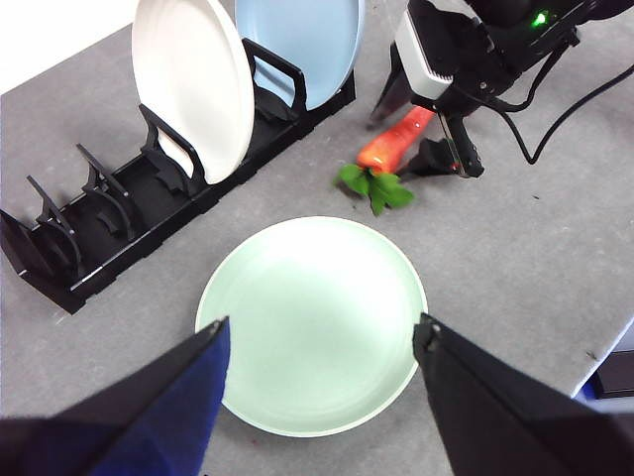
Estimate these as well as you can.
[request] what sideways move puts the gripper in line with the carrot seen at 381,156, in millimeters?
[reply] The lateral shift required before the jaws line up with the carrot seen at 381,156 is 58 mm right.
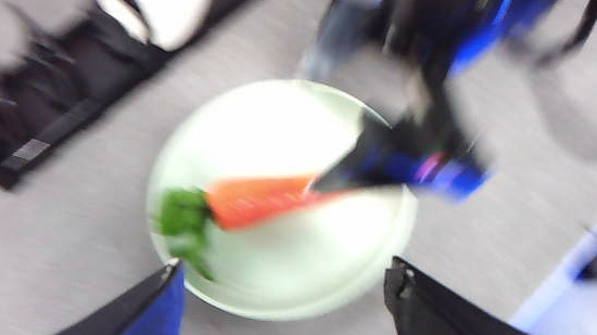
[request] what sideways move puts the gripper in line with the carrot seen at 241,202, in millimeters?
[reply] The lateral shift required before the jaws line up with the carrot seen at 241,202 is 34 mm left.
